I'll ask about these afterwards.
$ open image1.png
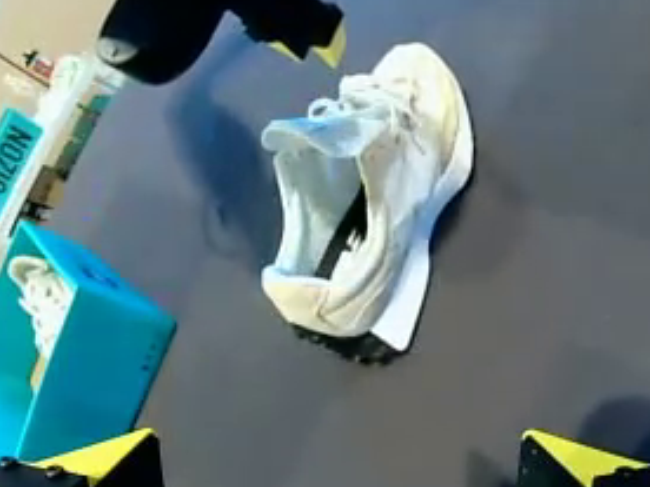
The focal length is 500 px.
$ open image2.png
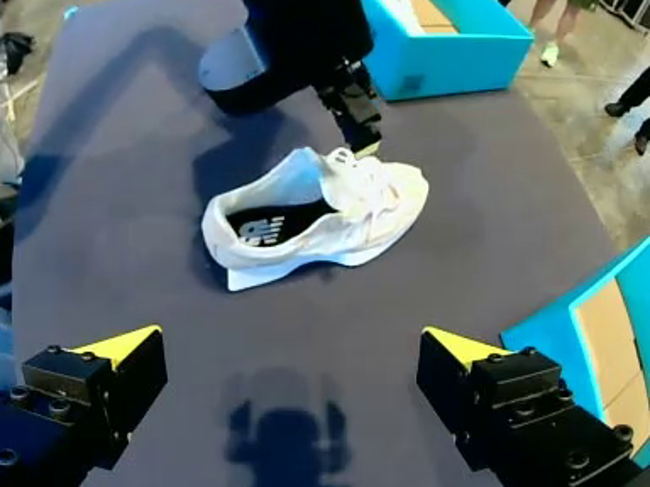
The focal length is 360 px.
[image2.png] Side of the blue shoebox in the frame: right.
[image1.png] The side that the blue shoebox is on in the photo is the left.
